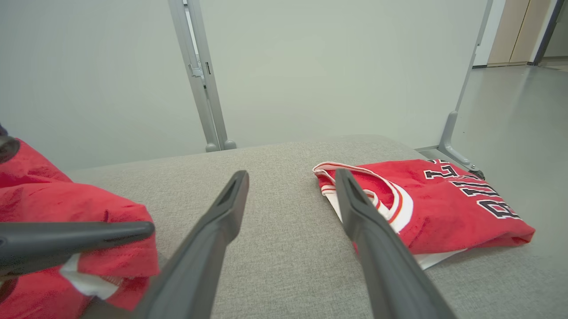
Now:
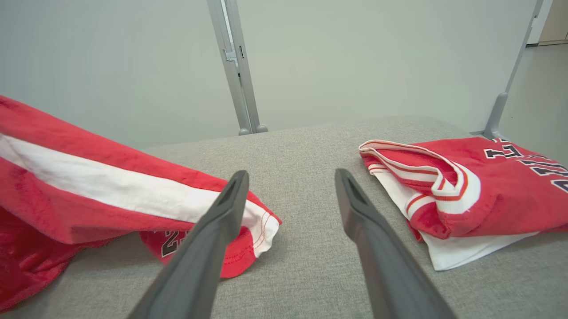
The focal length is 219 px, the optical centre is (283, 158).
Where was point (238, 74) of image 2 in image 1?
[204, 86]
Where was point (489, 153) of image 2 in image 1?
[428, 174]
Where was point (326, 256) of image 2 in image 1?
[275, 280]
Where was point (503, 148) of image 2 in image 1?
[442, 168]
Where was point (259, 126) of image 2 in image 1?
[227, 141]
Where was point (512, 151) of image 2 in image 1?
[449, 171]
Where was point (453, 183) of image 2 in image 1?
[389, 206]
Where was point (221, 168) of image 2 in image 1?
[178, 190]
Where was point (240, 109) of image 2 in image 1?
[207, 123]
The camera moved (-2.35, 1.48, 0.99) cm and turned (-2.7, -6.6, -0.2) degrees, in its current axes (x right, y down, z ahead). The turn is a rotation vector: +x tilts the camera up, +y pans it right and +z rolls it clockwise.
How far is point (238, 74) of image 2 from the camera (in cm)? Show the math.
Match in image 1: (204, 86)
Lens distortion: small
Corrected for the turn = (204, 86) rotated by (2.7, 6.6, 0.2) degrees = (231, 77)
Disparity in x = 231 - 238 = -7 px, too small to triangulate
Estimated depth: about 66.9 cm
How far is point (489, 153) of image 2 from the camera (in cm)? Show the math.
Match in image 1: (428, 174)
Lens distortion: too large to triangulate
Estimated depth: about 25.6 cm
